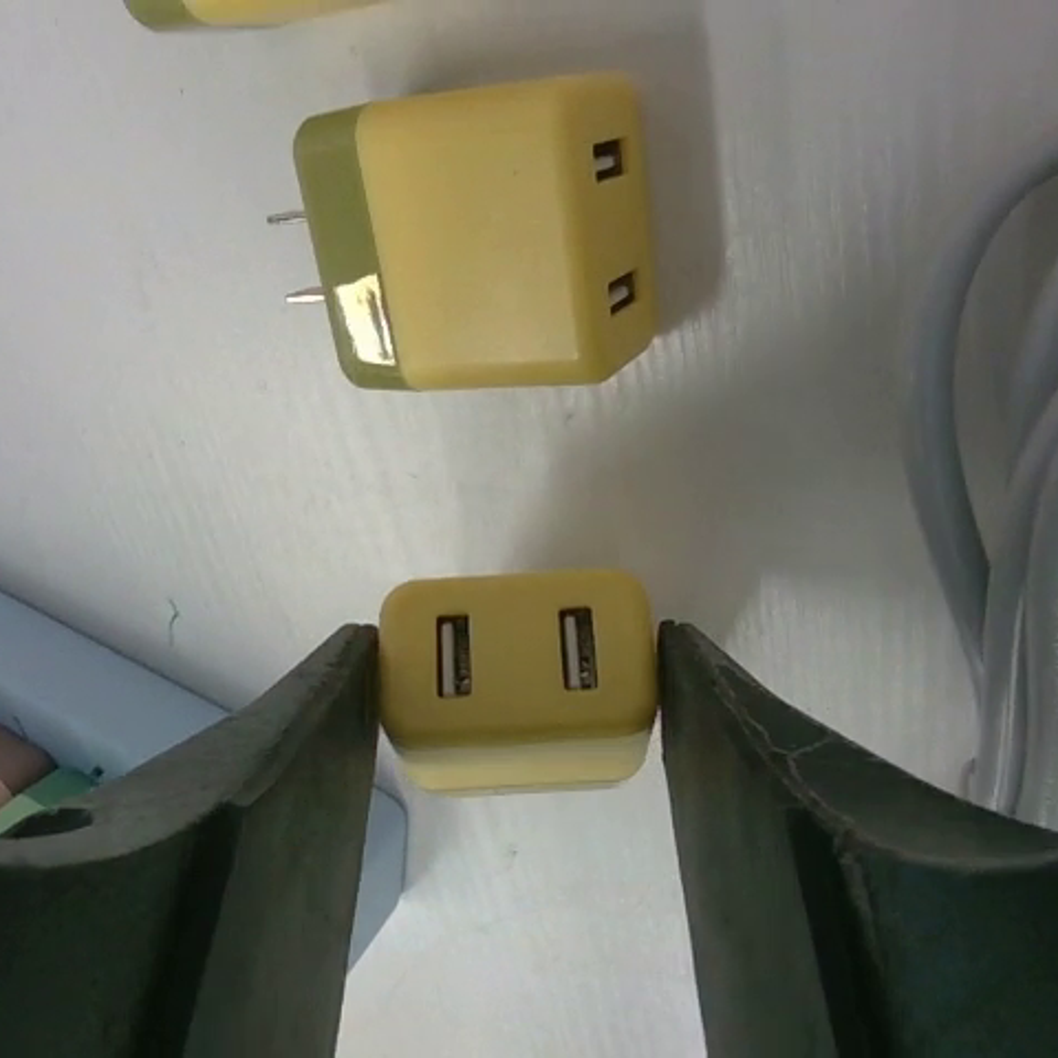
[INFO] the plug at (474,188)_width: 4.8 cm
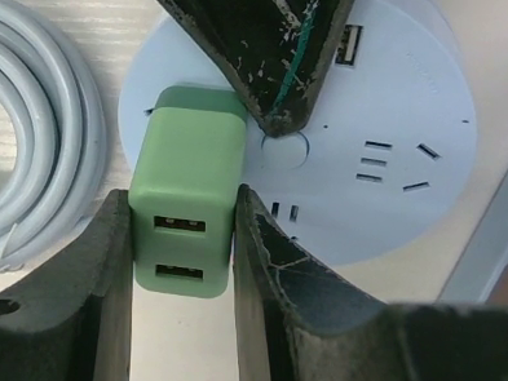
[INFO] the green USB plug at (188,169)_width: 2.4 cm
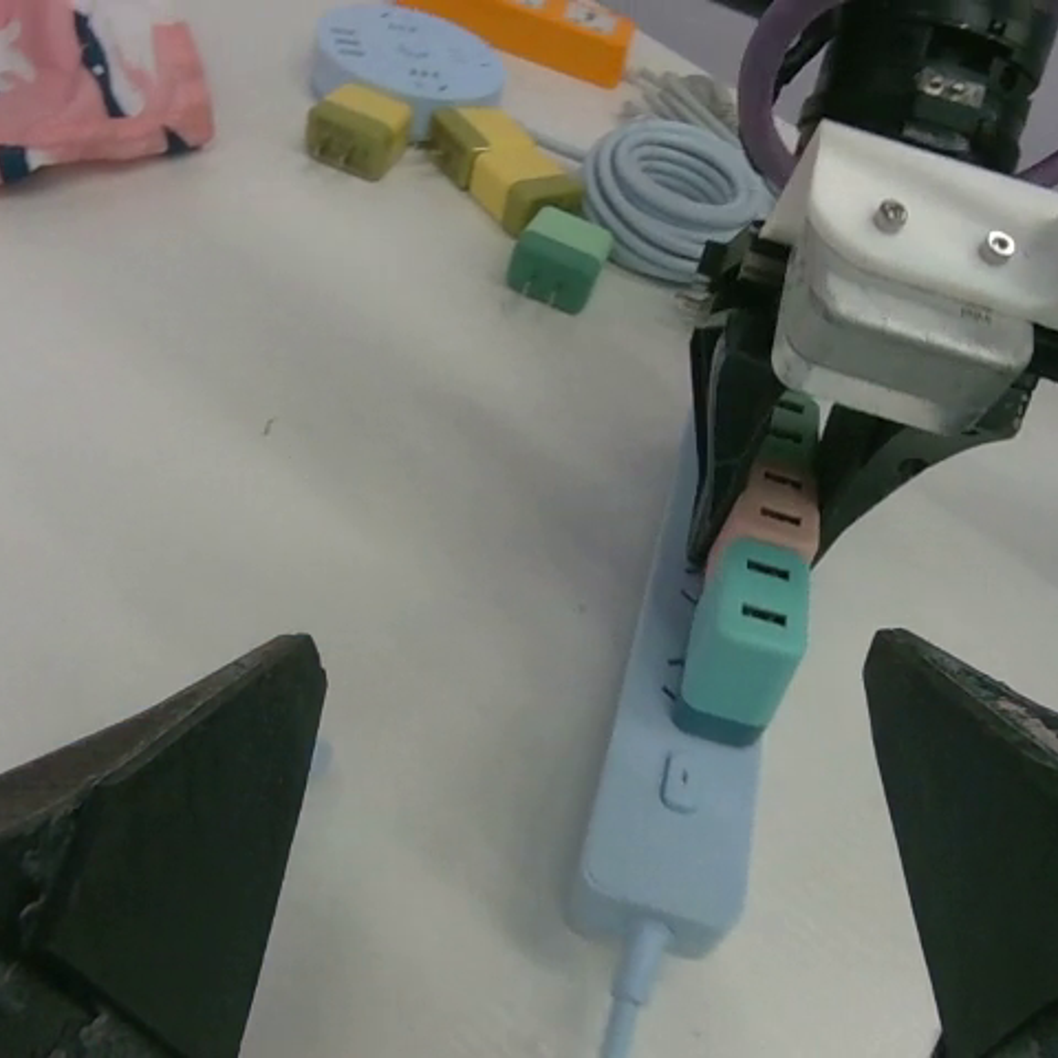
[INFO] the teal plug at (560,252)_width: 4.0 cm
